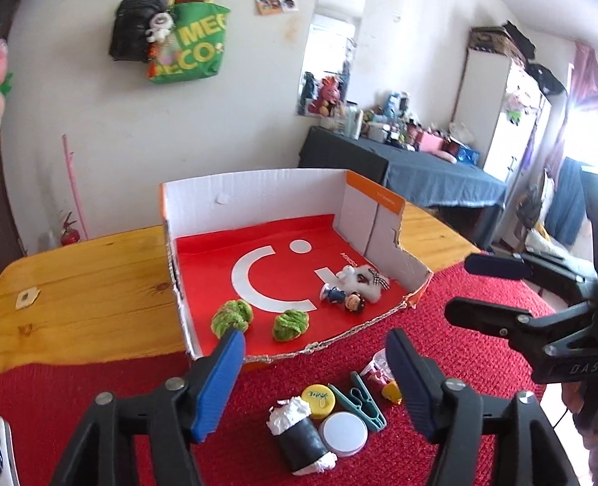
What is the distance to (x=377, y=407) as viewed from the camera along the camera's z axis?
191 mm

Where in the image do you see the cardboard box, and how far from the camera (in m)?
[249,198], 0.373 m

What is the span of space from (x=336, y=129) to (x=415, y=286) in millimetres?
1226

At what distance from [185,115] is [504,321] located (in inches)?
55.76

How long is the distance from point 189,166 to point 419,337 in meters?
1.350

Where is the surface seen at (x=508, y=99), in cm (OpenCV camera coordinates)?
(148.7, -109.7, 125.7)

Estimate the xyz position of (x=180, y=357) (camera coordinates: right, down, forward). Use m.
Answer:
(-0.119, 0.110, 0.224)

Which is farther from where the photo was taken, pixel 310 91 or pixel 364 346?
pixel 310 91

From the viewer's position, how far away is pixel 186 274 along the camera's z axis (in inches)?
12.74

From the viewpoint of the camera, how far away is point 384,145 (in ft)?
4.207

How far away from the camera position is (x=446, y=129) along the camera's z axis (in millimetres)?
1767

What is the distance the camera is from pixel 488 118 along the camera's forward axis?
142.7 cm

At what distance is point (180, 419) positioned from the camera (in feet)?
0.192

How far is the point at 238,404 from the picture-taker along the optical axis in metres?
0.193

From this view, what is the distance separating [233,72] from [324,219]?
1112mm

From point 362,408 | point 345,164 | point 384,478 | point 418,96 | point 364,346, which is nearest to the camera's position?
point 384,478

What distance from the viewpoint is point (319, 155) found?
136.9 centimetres

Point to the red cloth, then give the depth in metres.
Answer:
(270, 460), 0.154 metres

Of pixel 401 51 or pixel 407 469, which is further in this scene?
pixel 401 51
